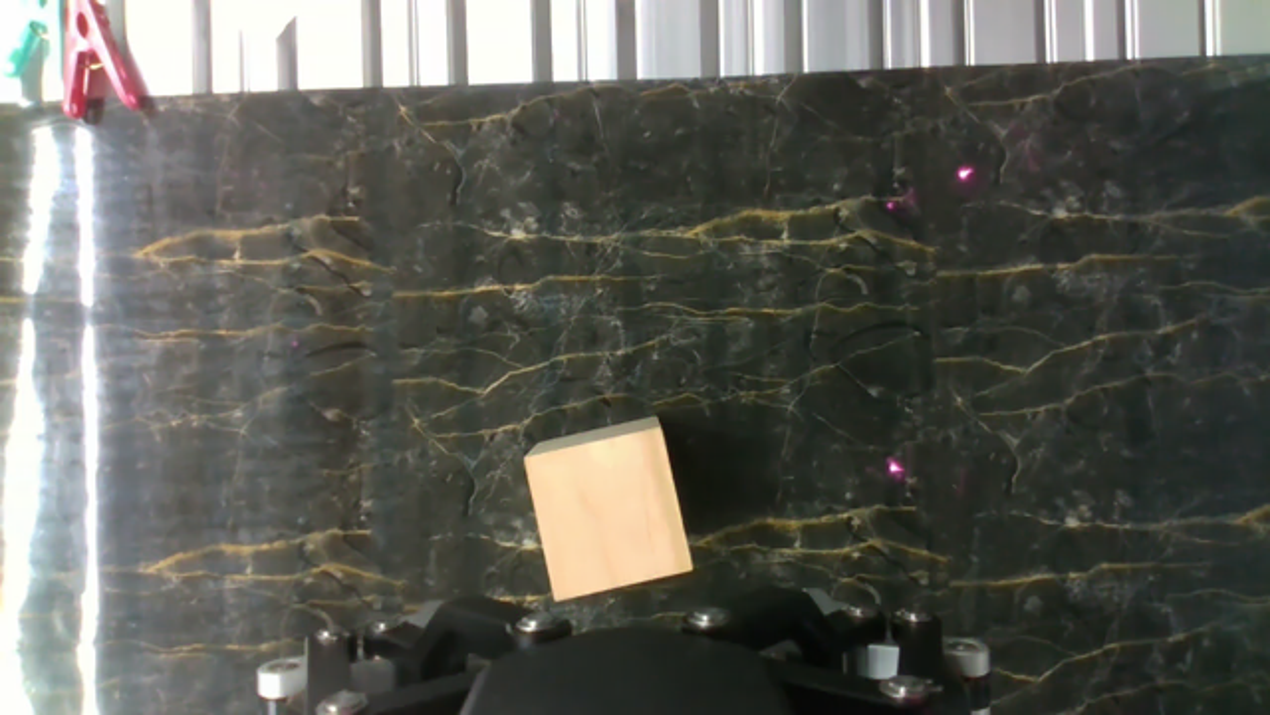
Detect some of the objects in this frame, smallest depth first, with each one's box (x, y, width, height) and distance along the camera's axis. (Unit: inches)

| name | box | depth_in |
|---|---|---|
| wooden block | [526, 417, 167, 183] | 14.2 |
| red plastic clamp | [64, 0, 81, 123] | 16.1 |

